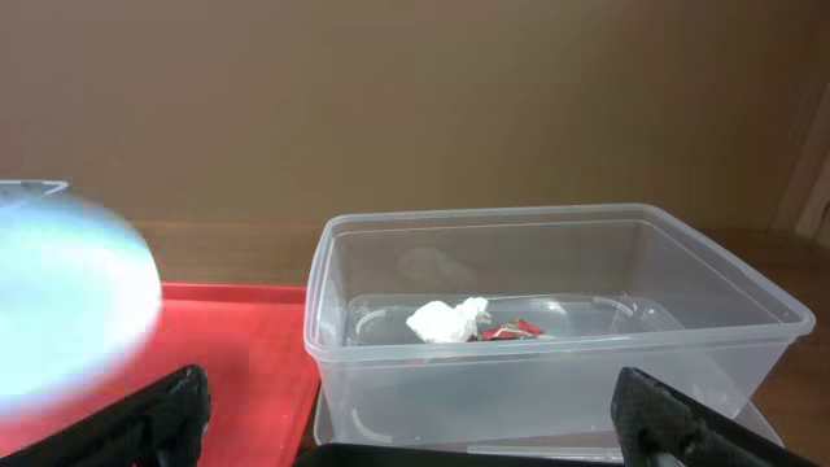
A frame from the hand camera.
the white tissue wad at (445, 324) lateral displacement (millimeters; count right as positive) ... 28
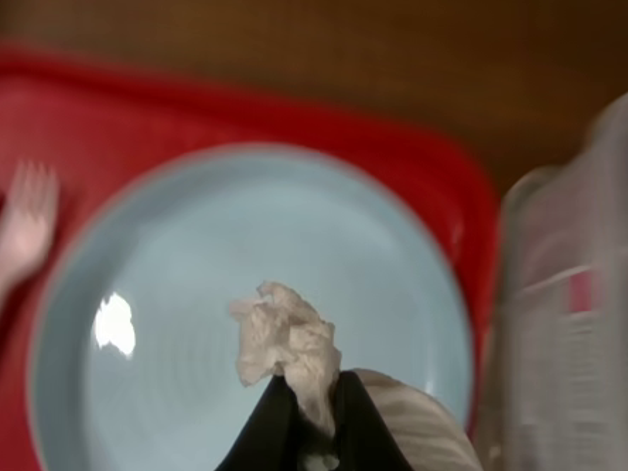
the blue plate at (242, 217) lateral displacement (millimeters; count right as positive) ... -35
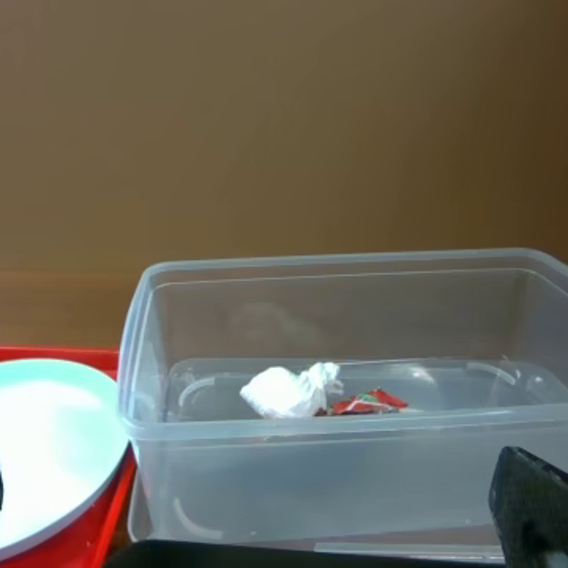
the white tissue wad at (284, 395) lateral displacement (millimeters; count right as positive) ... 26
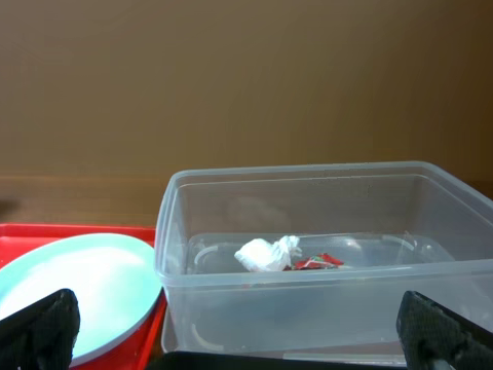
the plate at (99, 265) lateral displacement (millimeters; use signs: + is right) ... -163
